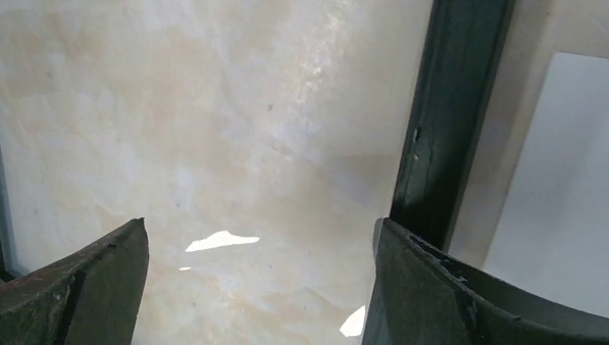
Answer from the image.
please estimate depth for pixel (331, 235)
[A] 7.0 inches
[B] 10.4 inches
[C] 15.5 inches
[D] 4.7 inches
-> A
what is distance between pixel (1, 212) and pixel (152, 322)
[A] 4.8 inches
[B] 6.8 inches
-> B
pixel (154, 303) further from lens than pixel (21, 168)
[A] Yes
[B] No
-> B
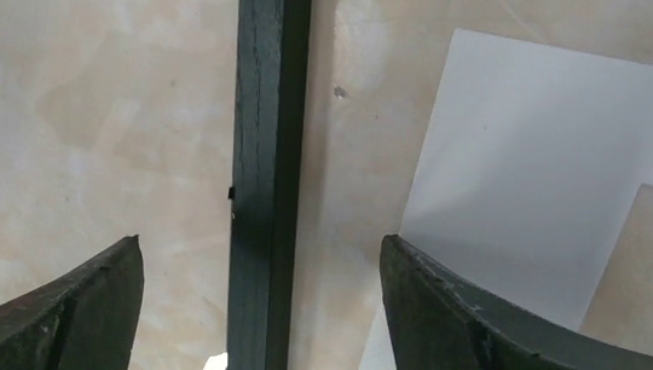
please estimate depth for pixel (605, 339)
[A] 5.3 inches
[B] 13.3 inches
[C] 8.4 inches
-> A
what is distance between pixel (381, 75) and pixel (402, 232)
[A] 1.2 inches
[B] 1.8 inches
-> B
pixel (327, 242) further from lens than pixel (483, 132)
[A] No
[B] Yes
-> B
